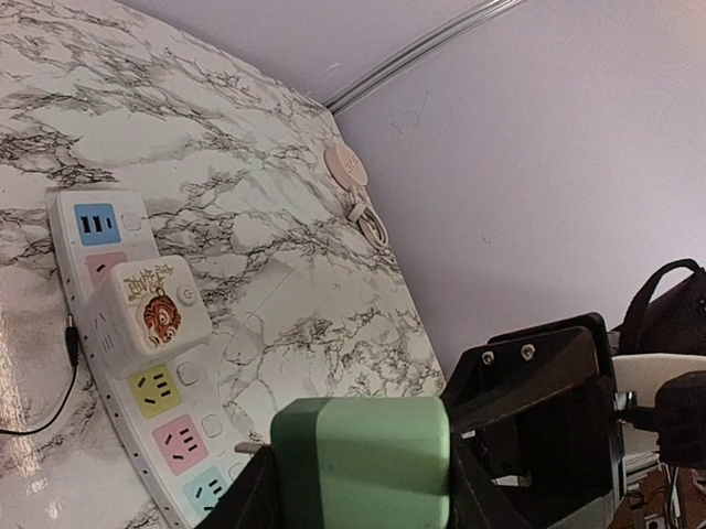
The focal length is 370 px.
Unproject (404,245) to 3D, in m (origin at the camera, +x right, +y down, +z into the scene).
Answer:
(0.095, -0.057, 0.793)

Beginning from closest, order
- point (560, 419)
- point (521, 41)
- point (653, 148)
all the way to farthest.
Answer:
1. point (560, 419)
2. point (653, 148)
3. point (521, 41)

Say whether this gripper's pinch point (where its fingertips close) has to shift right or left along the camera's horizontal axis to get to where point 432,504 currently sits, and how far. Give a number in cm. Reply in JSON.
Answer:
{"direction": "right", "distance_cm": 1.7}

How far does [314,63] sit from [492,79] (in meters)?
0.376

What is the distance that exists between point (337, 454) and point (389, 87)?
33.79 inches

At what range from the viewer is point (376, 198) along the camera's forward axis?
819 millimetres

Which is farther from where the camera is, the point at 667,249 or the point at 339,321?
the point at 667,249

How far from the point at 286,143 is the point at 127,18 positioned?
326 mm

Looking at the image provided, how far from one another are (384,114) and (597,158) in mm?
474

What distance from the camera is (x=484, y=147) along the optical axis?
70.7 cm

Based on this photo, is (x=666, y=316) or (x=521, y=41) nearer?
(x=666, y=316)

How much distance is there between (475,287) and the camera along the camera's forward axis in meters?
0.728

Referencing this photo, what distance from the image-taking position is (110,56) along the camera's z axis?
1.039ft

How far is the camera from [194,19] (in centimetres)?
45.7

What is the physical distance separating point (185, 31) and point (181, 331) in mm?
525

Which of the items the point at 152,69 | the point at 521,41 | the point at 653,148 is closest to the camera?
the point at 152,69

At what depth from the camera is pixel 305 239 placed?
0.509 m

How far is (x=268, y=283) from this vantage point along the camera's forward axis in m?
0.408

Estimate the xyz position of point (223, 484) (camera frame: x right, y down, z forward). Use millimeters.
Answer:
(-97, 150, 223)

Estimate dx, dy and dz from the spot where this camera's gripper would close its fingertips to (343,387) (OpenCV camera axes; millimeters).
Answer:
(-21, 87, 345)

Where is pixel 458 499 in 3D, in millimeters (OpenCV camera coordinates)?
(22, 52, 72)

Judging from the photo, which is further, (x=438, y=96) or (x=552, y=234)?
(x=438, y=96)

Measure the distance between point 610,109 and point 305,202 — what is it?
62.3 cm

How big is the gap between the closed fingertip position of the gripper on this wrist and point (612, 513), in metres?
0.127

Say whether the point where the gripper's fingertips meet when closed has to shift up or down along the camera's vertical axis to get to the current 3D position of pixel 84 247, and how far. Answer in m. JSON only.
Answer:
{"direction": "up", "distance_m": 0.070}

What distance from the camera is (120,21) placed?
0.344m

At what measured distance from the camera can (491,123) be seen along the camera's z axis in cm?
69.7
